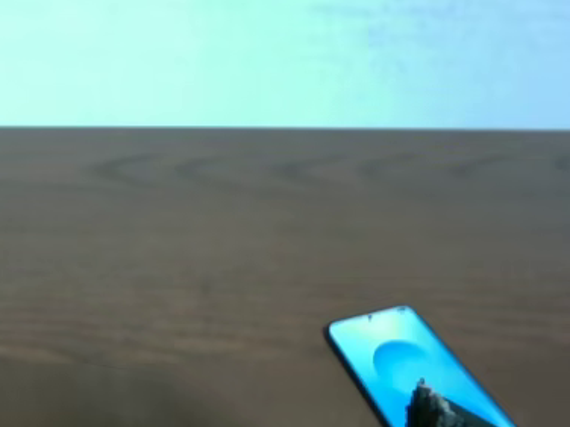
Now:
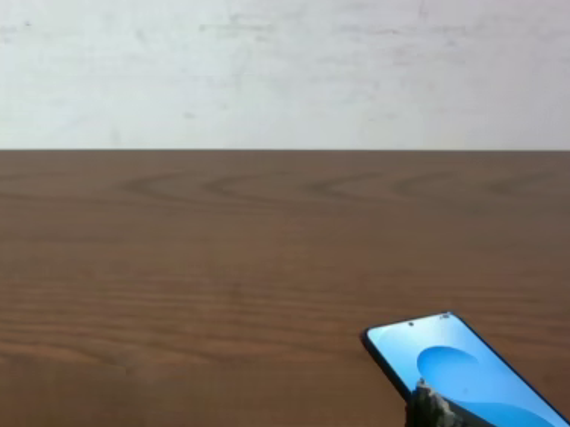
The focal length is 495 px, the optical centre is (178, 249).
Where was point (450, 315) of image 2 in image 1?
[406, 309]
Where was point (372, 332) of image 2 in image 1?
[334, 326]
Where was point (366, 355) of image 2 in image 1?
[327, 350]
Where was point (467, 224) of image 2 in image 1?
[429, 211]
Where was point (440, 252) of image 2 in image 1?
[402, 241]
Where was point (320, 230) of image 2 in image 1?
[289, 218]
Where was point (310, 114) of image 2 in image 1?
[282, 92]
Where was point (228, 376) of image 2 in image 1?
[199, 374]
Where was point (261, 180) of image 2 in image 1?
[232, 163]
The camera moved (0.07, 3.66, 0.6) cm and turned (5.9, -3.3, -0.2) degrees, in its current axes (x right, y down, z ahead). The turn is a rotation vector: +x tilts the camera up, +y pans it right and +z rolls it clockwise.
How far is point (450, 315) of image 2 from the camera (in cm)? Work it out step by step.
In image 1: (406, 309)
Lens distortion: small
Corrected for the turn = (406, 309) rotated by (-5.9, 3.3, 0.2) degrees = (446, 365)
Shift in y = 365 - 315 = 50 px
Pixels from centre = 365 - 249 = 116 px
Depth = (focal length * move down - pixels from centre * move ahead) / shift = (495 * 3.66 - 116 * 0.6) / 50 = (1811.7 - 69.6) / 50 = 1742.1 / 50 = 34.8 cm
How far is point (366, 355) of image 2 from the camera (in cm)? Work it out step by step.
In image 1: (327, 350)
Lens distortion: small
Corrected for the turn = (327, 350) rotated by (-5.9, 3.3, 0.2) degrees = (363, 408)
Shift in y = 408 - 355 = 53 px
Pixels from centre = 408 - 249 = 159 px
Depth = (focal length * move down - pixels from centre * move ahead) / shift = (495 * 3.66 - 159 * 0.6) / 53 = (1811.7 - 95.4) / 53 = 1716.3 / 53 = 32.4 cm
